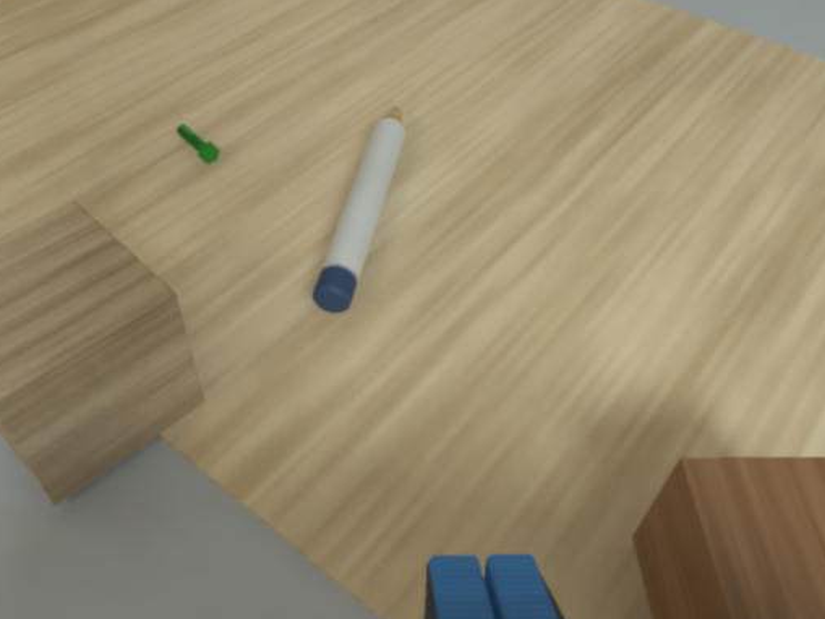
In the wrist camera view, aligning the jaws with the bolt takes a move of 0.07 meters left and 0.05 meters up.
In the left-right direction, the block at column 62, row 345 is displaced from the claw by 0.07 meters left.
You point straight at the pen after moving 0.01 meters left and 0.03 meters up.
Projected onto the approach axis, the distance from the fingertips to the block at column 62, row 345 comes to 0.05 meters.
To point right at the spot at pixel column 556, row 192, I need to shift 0.05 meters right and 0.04 meters up.
